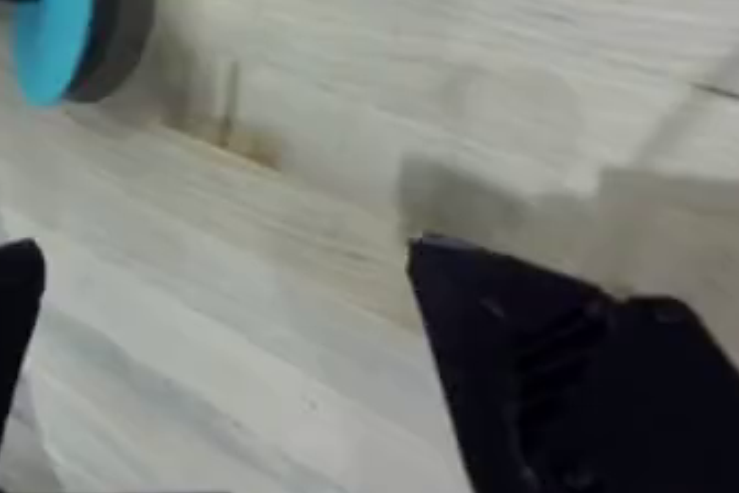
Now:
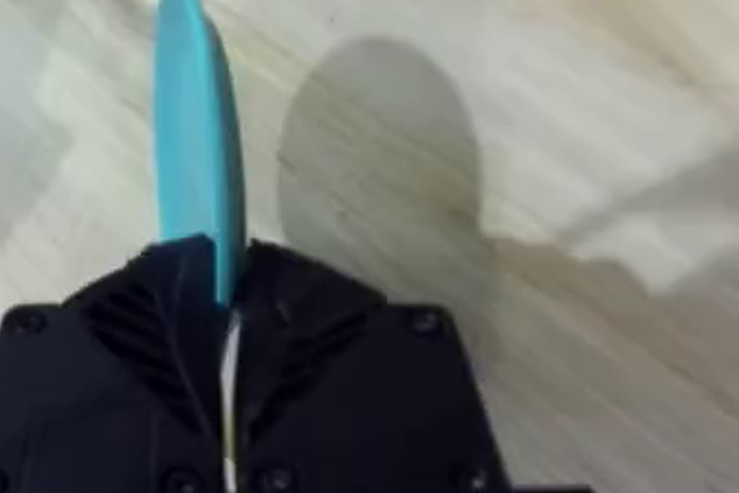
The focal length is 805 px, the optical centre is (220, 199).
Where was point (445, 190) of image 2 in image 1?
out of view
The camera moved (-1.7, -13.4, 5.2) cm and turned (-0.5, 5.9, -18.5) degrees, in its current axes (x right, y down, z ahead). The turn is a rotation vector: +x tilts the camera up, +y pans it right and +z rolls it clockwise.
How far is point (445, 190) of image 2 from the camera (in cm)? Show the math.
Same point in image 1: out of view, so can't triangulate
Estimated depth ≈ 31.4 cm
